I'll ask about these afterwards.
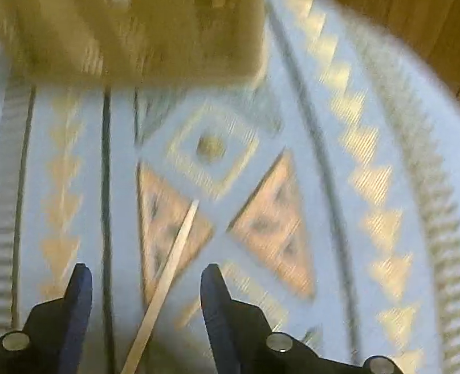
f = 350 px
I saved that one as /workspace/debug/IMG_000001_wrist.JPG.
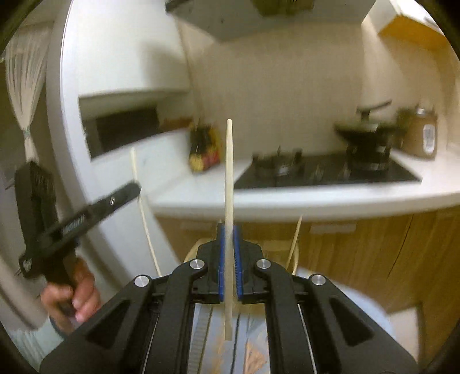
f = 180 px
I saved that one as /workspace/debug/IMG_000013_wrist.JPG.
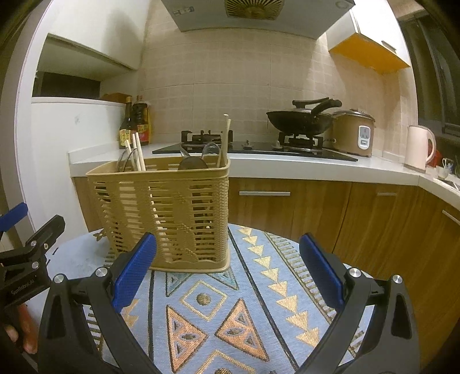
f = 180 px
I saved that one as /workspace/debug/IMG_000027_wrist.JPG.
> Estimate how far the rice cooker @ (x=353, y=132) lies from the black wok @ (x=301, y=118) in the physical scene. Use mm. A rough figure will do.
It comes to 384mm.
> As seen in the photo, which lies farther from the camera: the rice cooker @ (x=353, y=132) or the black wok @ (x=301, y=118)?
The rice cooker is further away.
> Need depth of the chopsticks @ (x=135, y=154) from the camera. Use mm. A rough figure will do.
Maybe 223mm.
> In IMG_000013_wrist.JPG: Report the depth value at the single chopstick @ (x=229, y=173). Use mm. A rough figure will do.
154mm.
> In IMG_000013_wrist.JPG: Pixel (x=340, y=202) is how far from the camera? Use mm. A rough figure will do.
Approximately 394mm.
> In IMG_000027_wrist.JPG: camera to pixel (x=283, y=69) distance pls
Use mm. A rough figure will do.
That's 844mm.
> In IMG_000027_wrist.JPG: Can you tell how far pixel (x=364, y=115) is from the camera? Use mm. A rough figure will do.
Somewhere near 655mm.
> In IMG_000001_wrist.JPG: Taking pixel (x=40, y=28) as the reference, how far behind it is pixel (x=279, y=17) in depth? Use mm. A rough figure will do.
Approximately 78mm.
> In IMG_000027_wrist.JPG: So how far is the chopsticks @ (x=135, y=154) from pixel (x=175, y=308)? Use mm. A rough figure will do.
My estimate is 208mm.
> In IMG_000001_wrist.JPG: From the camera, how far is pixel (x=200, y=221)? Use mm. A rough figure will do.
198mm, roughly.
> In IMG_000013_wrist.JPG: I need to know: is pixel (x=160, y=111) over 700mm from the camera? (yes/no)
yes
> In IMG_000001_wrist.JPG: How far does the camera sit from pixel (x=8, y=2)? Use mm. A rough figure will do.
Pixel (x=8, y=2) sits about 158mm away.
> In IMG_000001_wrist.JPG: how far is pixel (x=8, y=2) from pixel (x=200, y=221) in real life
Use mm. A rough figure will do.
Approximately 176mm.
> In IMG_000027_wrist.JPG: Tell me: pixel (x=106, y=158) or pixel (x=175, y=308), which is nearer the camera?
Pixel (x=175, y=308) is in front.
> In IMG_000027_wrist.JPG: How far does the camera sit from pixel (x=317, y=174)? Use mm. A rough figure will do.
Looks like 444mm.
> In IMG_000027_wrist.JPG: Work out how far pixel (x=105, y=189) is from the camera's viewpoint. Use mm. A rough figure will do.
177mm or so.
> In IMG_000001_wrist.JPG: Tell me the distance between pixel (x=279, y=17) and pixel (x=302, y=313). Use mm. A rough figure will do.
approx 217mm
